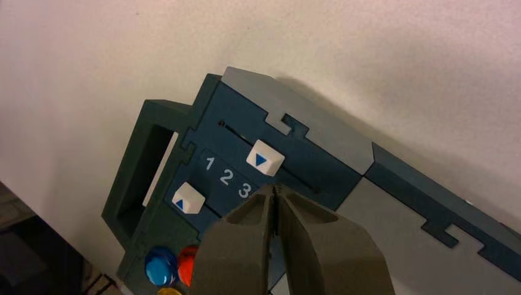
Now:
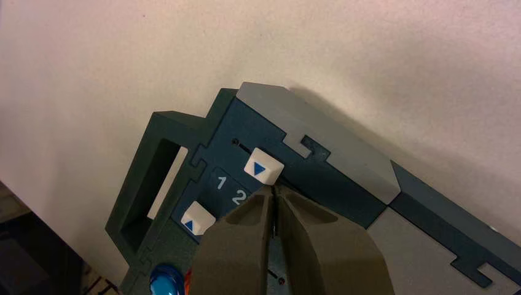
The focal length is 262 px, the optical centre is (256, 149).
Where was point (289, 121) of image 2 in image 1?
[270, 101]
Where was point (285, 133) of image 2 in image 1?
[267, 113]
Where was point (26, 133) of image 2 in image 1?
[25, 132]
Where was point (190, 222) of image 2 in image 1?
[180, 201]
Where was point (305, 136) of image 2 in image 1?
[285, 114]
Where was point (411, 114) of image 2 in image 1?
[391, 98]
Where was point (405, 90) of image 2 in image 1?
[385, 75]
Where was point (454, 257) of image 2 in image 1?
[424, 220]
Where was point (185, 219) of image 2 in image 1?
[176, 199]
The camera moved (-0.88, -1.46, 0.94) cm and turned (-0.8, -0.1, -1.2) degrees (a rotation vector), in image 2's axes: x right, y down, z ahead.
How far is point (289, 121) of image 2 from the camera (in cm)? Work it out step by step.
In image 1: (270, 101)
Lens distortion: small
With the camera's turn undone = (270, 101) rotated by (0.8, 0.1, 1.2) degrees = (272, 98)
Shift in y = 98 - 121 = -23 px
Pixels from centre = 98 - 149 = -51 px
Depth = (focal length · move down - pixels from centre · move ahead) / shift = (262 · (-1.46) - (-51) · 0.94) / (-23) = (-382.52 - (-47.94)) / (-23) = -334.58 / (-23) = 14.5 cm
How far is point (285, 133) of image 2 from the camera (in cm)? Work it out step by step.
In image 1: (267, 113)
Lens distortion: small
With the camera's turn undone = (267, 113) rotated by (0.8, 0.1, 1.2) degrees = (268, 110)
Shift in y = 110 - 133 = -23 px
Pixels from centre = 110 - 149 = -39 px
Depth = (focal length · move down - pixels from centre · move ahead) / shift = (262 · (-1.46) - (-39) · 0.94) / (-23) = (-382.52 - (-36.66)) / (-23) = -345.86 / (-23) = 15.0 cm
